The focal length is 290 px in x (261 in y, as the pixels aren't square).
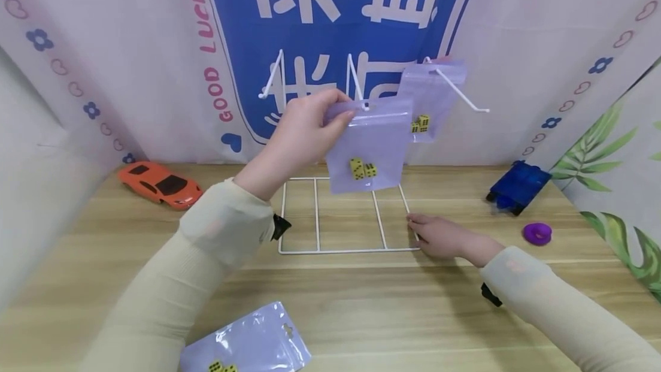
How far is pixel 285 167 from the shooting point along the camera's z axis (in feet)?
0.891

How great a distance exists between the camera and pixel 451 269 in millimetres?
486

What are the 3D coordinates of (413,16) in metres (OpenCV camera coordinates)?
(0.119, -0.269, 0.420)

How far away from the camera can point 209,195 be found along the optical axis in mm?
261

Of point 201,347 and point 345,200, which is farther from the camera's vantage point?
point 345,200

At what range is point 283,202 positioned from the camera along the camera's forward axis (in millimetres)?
586

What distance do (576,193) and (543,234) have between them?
0.693 feet

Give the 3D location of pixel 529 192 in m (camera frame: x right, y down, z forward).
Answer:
(0.414, 0.014, 0.587)

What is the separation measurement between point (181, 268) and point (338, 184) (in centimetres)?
21.1

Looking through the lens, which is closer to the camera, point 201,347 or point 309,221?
point 201,347

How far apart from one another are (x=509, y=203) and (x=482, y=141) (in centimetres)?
17.7

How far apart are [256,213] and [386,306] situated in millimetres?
286

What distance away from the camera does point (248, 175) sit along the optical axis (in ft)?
0.879

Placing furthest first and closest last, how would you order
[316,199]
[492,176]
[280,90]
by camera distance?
[492,176]
[316,199]
[280,90]

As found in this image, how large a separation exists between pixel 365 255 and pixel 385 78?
35.3 centimetres

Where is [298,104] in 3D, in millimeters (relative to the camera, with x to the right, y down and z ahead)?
(-31, -86, 281)

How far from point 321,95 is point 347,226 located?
0.323 meters

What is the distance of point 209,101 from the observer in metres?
0.552

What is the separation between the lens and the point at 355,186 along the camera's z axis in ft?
1.278

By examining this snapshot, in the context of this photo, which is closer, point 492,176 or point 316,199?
point 316,199

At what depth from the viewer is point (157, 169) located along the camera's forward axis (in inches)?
23.13

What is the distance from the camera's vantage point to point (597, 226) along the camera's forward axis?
56.4cm

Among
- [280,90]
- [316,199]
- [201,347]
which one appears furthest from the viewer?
[316,199]
